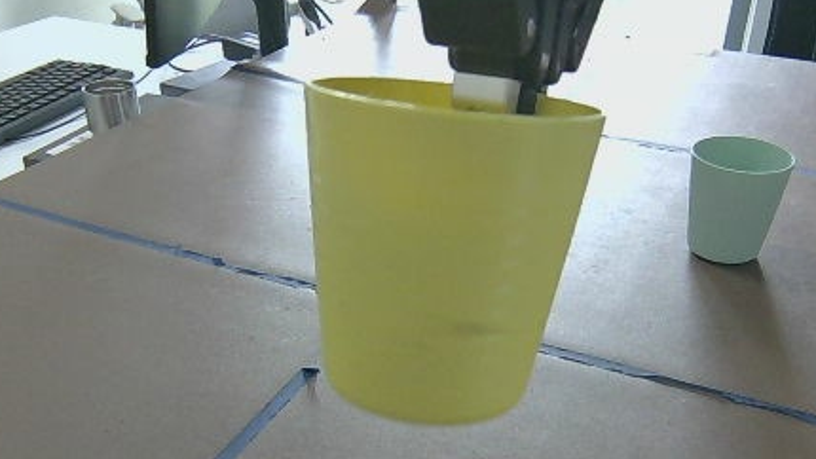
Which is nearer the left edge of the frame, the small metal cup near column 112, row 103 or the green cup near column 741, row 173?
The small metal cup
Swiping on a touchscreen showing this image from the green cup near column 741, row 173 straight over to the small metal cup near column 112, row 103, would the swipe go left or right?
Left
